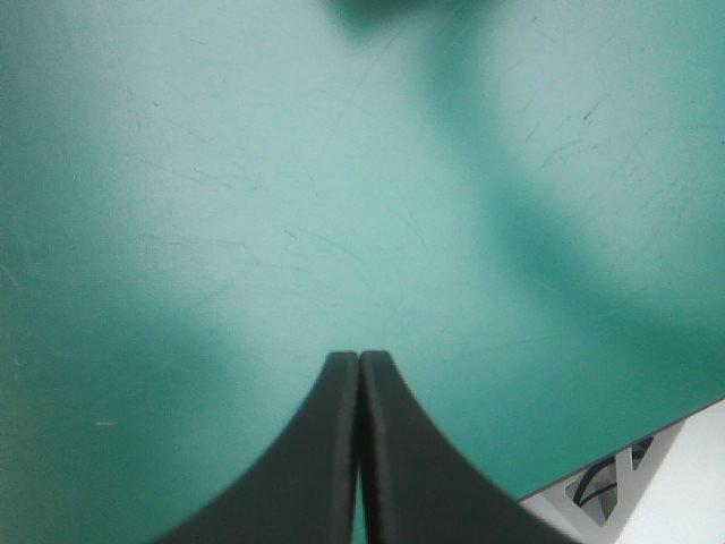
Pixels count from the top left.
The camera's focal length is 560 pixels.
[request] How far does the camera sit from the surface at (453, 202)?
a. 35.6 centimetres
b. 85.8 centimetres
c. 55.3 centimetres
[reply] a
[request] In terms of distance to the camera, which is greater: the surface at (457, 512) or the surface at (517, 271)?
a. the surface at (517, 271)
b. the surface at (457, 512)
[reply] a
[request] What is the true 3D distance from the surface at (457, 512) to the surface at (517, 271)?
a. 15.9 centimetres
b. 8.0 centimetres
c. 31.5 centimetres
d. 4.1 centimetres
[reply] c
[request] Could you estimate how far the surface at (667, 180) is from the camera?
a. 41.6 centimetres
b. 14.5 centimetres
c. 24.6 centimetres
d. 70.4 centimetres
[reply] a
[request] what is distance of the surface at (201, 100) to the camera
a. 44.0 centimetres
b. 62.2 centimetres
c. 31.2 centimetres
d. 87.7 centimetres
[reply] c
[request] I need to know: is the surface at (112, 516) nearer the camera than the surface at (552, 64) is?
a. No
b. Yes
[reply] b
